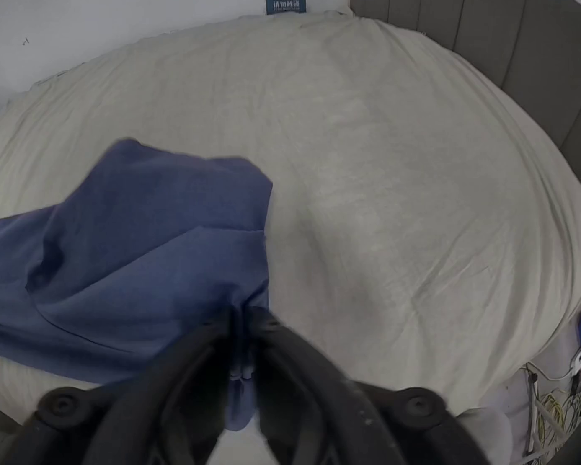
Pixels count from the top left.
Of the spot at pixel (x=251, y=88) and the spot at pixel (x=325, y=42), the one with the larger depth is the spot at pixel (x=325, y=42).
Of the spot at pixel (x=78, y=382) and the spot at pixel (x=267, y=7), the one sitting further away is the spot at pixel (x=267, y=7).
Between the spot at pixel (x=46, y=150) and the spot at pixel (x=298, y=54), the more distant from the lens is the spot at pixel (x=298, y=54).
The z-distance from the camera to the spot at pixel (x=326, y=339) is 15.5 centimeters.
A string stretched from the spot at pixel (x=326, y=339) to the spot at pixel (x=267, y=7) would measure 115.4 centimeters.
